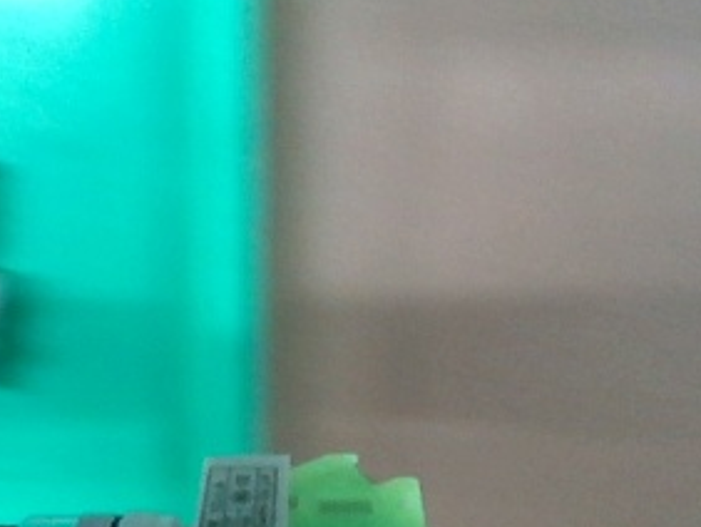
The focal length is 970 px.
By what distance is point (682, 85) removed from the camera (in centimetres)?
22.7

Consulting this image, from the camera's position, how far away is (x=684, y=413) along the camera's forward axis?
0.254 m

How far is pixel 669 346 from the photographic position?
248mm

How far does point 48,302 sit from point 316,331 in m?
0.070

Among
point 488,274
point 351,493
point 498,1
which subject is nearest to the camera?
point 351,493

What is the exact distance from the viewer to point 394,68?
0.226 meters

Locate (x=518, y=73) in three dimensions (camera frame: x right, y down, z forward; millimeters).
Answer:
(39, -44, 227)

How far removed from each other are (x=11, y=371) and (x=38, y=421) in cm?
1.6

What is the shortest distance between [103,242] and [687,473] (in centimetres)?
16.3

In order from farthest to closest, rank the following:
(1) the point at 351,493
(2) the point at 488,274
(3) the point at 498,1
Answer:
(2) the point at 488,274 → (3) the point at 498,1 → (1) the point at 351,493

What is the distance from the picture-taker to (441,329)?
24.7cm

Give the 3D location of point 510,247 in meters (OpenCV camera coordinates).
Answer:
(0.039, -0.004, 0.240)

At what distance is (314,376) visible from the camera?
25.1 centimetres

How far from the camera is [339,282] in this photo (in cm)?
24.3

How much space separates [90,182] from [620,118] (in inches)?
5.04

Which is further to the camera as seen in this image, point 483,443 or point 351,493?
point 483,443

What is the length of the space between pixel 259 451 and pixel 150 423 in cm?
3.4

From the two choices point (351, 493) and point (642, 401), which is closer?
point (351, 493)

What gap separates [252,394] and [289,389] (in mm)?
21

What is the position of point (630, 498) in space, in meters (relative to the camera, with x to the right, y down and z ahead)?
(0.074, 0.062, 0.262)

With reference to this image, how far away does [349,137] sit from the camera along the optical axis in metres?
0.231

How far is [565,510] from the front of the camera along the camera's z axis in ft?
0.864
